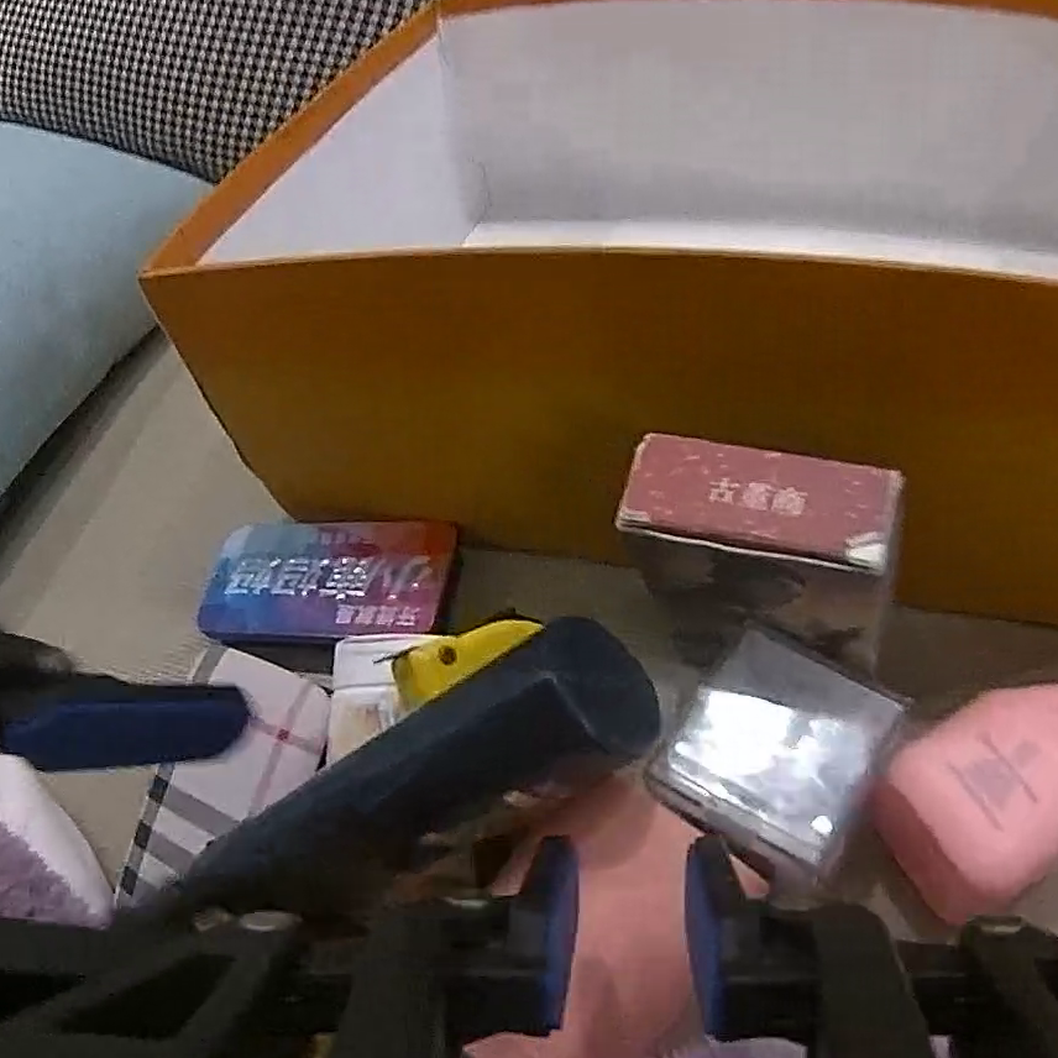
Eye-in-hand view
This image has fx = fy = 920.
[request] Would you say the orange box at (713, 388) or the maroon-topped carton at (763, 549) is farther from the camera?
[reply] The orange box
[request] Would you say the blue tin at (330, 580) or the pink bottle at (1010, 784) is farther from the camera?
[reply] The blue tin
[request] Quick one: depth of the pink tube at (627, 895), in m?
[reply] 0.172 meters
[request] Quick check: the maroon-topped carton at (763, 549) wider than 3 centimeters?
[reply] Yep
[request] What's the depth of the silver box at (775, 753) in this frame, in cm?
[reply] 19.1 centimeters
